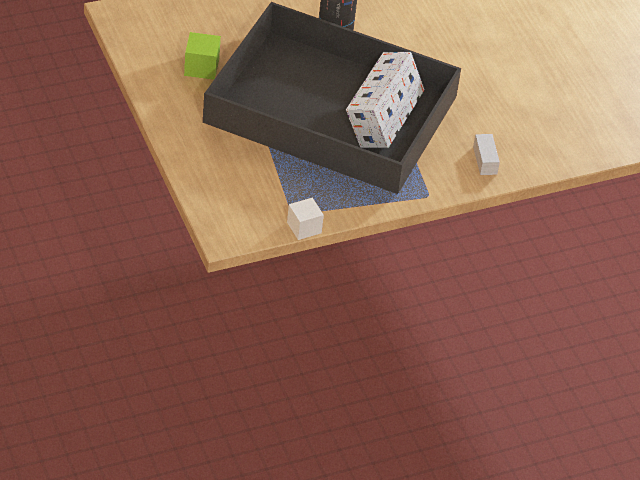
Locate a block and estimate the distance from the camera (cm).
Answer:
[202, 55], 423.4 cm

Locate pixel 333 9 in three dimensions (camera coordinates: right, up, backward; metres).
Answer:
(0.026, 0.446, -4.302)

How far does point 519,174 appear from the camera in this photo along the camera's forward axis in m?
4.163

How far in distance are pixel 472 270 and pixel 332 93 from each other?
1.031 metres

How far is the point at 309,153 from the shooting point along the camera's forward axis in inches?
162.40

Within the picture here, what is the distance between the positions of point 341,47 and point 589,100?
493mm

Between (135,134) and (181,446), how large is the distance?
965 mm

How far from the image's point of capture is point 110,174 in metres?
5.302

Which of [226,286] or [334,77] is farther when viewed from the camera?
[226,286]

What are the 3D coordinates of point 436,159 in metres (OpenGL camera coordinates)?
(0.219, 0.151, -4.173)

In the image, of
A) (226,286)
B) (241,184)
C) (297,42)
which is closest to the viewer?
(241,184)

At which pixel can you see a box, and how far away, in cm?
[385,100], 412.9 cm

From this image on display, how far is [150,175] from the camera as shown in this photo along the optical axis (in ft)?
17.422

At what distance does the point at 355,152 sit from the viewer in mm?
4073

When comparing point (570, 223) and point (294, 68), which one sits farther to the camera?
point (570, 223)

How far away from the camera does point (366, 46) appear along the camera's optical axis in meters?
4.298

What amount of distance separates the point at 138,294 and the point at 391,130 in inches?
43.19

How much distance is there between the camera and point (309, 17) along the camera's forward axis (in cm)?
431.0

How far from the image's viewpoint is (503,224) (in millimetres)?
5292
